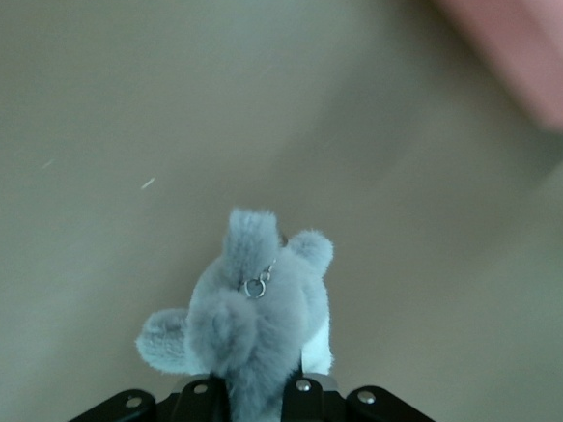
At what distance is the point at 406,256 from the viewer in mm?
377

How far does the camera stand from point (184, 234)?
0.353 metres

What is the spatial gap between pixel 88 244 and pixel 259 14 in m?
0.254

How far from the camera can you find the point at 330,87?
32.8cm

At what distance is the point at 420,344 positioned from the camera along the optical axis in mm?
407

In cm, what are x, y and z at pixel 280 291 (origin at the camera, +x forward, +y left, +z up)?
(13.5, 0.0, -2.9)

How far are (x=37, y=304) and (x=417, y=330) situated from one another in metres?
0.389

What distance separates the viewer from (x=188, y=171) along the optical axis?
1.109 feet

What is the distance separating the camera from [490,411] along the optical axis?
17.09 inches

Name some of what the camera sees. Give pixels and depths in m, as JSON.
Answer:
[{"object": "grey plush toy", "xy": [249, 324], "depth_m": 0.119}]

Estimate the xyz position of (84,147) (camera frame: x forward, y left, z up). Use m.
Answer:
(0.325, 0.171, 0.055)

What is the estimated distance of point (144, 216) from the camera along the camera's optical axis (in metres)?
0.345

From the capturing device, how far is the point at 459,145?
0.350 m

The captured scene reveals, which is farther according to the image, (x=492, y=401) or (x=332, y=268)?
(x=492, y=401)

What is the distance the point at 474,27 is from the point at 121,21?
0.954 ft

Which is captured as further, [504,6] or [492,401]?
[492,401]

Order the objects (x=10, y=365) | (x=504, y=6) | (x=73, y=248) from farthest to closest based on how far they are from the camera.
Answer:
(x=10, y=365) → (x=73, y=248) → (x=504, y=6)

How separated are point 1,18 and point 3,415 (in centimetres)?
38.1
